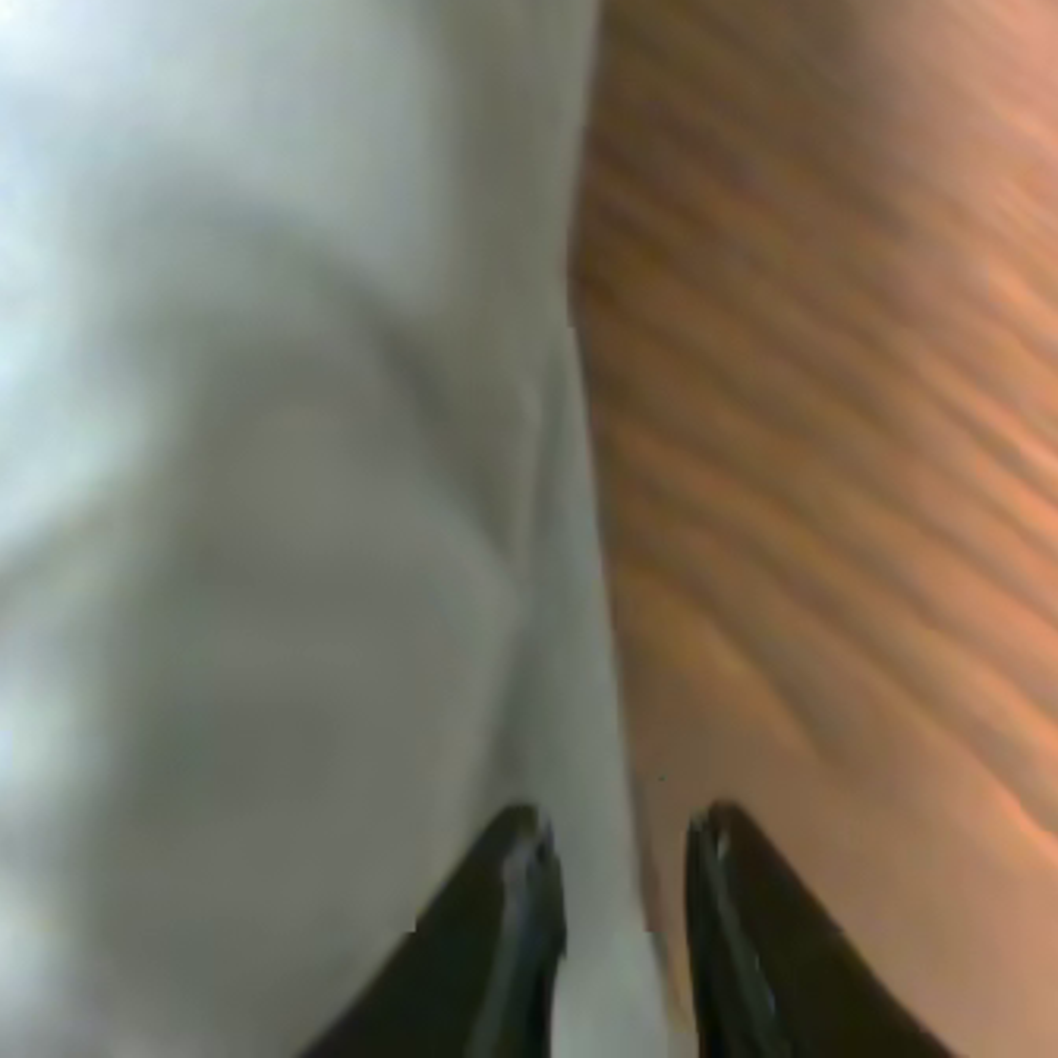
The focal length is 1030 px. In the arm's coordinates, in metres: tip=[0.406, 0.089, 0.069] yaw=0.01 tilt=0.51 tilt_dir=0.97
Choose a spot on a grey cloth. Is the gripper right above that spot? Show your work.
Grey cloth: pixel (108, 631)
Spot straight below the gripper: (472, 673)
Error right in the picture: about -0.055 m
Error up in the picture: about 0.009 m
Picture right, in the arm's axes = (cos(yaw), sin(yaw)) = (cos(0.01), sin(0.01)) = (1.000, 0.010)
Picture up, in the arm's axes = (-sin(yaw), cos(yaw)) = (-0.010, 1.000)
Move = error right * picture right + error up * picture up = -0.055 * (1.000, 0.010) + 0.009 * (-0.010, 1.000) = (-0.055, 0.008) m
Target = tip + move = (0.406, 0.089) + (-0.055, 0.008) = (0.351, 0.097) m
Length of the move = sqrt((-0.055)^2 + 0.008^2) = 0.056 m
Lined up (within 0.02 m)? 0.056 >= 0.02, so no
